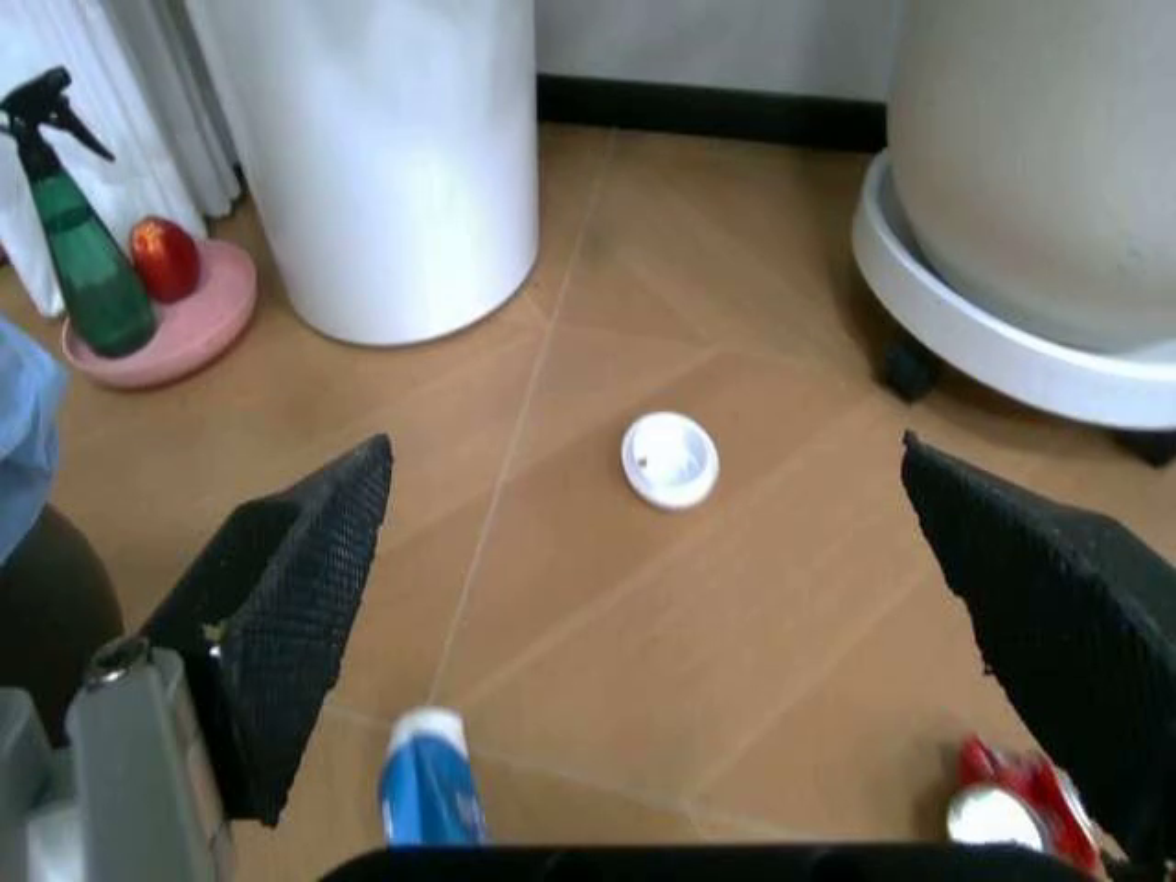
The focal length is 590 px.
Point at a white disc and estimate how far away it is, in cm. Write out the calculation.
Pixel: (671, 458)
Endpoints: (621, 461), (719, 461)
Size in pixels = 719 - 621 = 98 px
Physical size ≈ 9.4 cm
Depth = focal length · physical size / size in pixels = 590 · 9.4 / 98 = 56.6 cm
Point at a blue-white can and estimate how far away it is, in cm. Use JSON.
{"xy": [427, 805], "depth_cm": 36.3}
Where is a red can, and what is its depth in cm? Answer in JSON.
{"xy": [1002, 811], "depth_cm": 35.4}
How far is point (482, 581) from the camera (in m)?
0.52
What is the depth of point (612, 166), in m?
0.94
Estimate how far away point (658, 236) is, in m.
0.82
